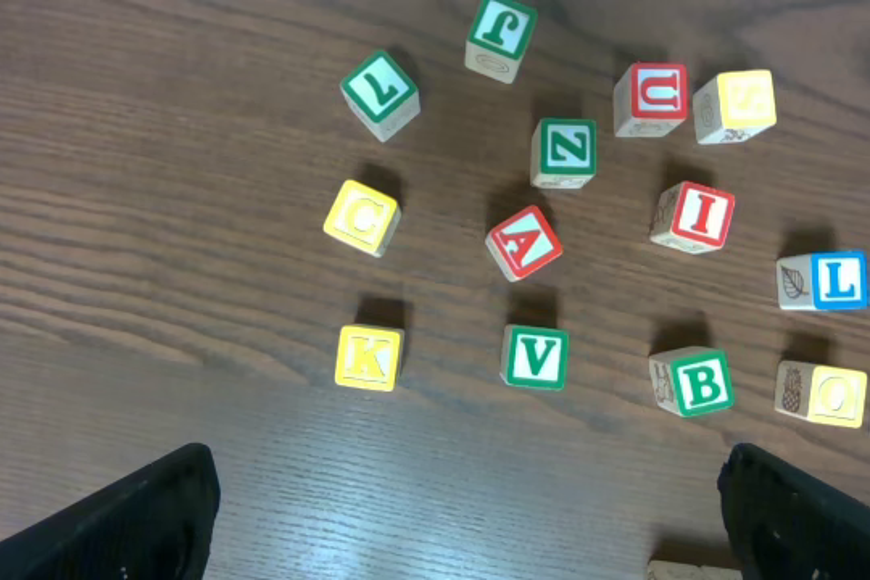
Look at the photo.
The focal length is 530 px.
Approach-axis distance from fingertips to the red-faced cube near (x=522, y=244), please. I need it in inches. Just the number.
7.1
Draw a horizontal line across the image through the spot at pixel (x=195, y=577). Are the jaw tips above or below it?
above
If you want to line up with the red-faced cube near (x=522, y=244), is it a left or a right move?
right
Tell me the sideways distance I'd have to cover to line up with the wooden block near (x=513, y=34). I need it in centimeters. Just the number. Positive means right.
2.6
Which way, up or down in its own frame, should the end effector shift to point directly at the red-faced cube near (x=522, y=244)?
down
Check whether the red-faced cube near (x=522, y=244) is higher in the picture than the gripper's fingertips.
yes
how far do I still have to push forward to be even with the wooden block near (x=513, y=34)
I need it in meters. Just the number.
0.234
